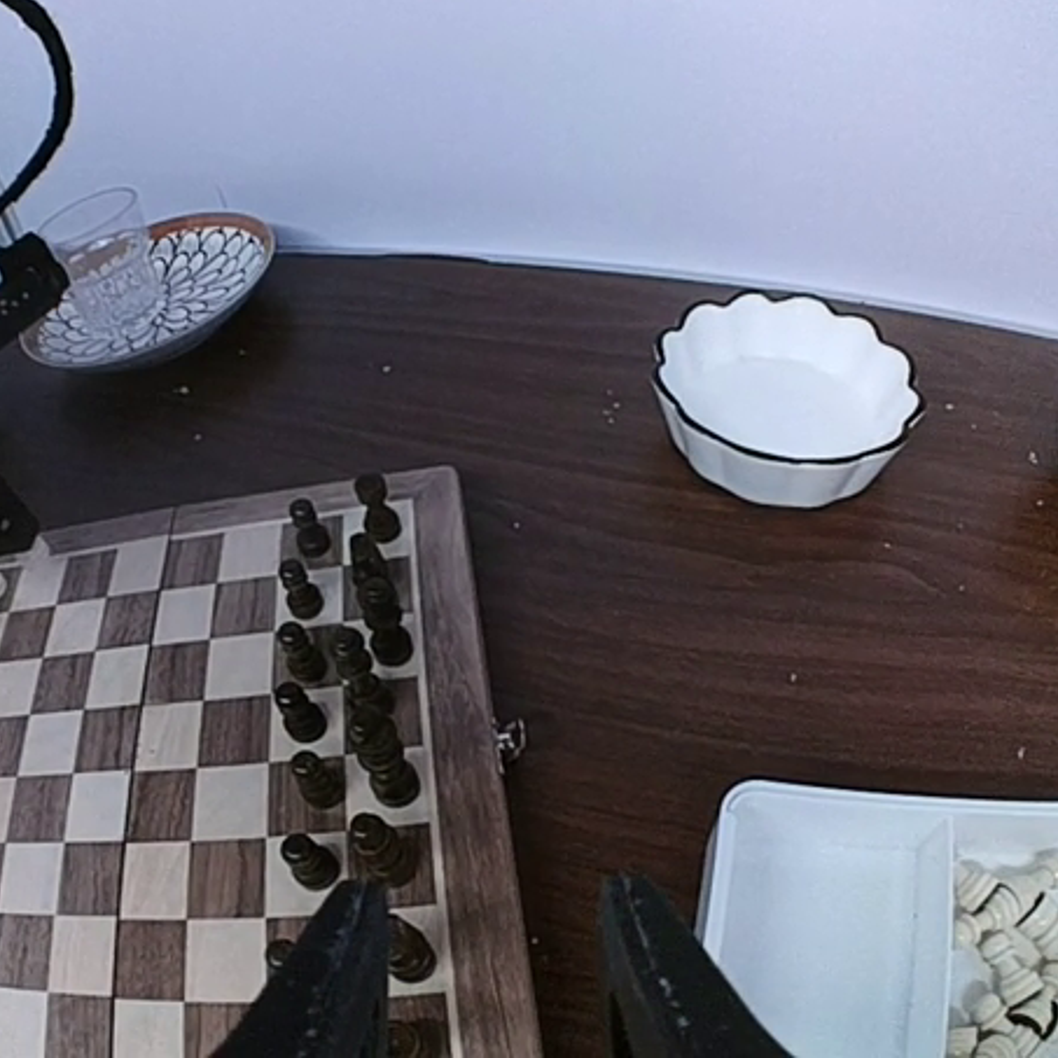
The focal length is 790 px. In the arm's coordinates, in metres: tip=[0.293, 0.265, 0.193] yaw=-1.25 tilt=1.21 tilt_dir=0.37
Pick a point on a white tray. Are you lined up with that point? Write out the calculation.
White tray: pixel (820, 921)
Spot straight below the gripper: (567, 1043)
Gap right in the picture ≈ 0.092 m
Gap up in the picture ≈ 0.033 m
Picture right, in the arm's axes = (cos(yaw), sin(yaw)) = (cos(-1.25), sin(-1.25)) = (0.315, -0.949)
Picture up, in the arm's axes = (-sin(yaw), cos(yaw)) = (0.949, 0.315)
Move = gap right * picture right + gap up * picture up = 0.092 * (0.315, -0.949) + 0.033 * (0.949, 0.315) = (0.060, -0.077) m
New position = tip + move = (0.293, 0.265) + (0.060, -0.077) = (0.353, 0.188) m
Distance to move = sqrt(0.060^2 + (-0.077)^2) = 0.098 m
Lined up (within 0.02 m)? 0.098 >= 0.02, so no
